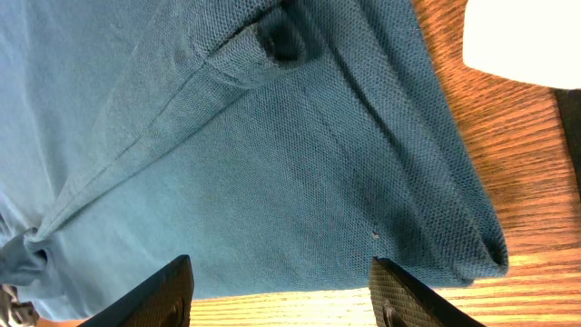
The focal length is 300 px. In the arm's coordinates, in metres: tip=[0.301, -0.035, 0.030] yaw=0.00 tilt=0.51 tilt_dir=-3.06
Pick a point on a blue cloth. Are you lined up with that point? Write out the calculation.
Blue cloth: pixel (229, 134)
Going straight down, the gripper lands at: (329, 213)
Gap right in the image ≈ -0.053 m
Gap up in the image ≈ 0.024 m
Image right, in the arm's axes = (cos(yaw), sin(yaw)) = (cos(0.00), sin(0.00)) = (1.000, 0.000)
Image up, in the arm's axes = (-sin(yaw), cos(yaw)) = (0.000, 1.000)
Move = gap right * image right + gap up * image up = -0.053 * (1.000, 0.000) + 0.024 * (0.000, 1.000) = (-0.053, 0.024) m
New position = tip + move = (0.301, -0.035) + (-0.053, 0.024) = (0.248, -0.011) m
Distance to move = sqrt((-0.053)^2 + 0.024^2) = 0.058 m
Lined up (within 0.02 m)? 0.058 >= 0.02, so no
